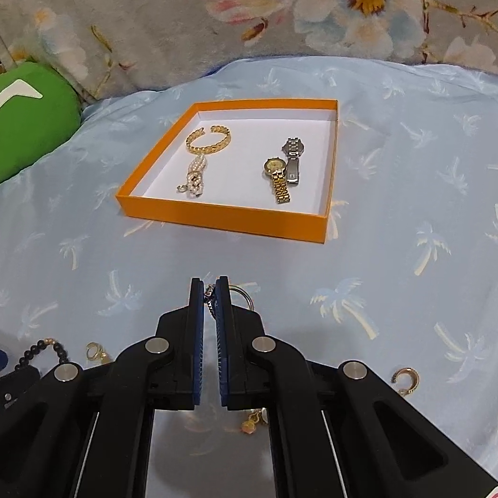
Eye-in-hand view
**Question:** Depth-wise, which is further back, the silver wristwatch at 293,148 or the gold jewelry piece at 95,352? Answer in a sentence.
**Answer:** Given the silver wristwatch at 293,148 and the gold jewelry piece at 95,352, the farther one from the lens is the silver wristwatch.

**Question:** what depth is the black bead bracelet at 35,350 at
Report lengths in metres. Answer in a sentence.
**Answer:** Along the camera's viewing axis, the black bead bracelet at 35,350 is 0.199 m out.

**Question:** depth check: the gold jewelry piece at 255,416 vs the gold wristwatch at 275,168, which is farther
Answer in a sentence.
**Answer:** Of the gold jewelry piece at 255,416 and the gold wristwatch at 275,168, the camera is farther from the gold wristwatch.

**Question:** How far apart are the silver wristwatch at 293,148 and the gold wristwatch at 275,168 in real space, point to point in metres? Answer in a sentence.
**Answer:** The distance from the silver wristwatch at 293,148 to the gold wristwatch at 275,168 is 0.044 m.

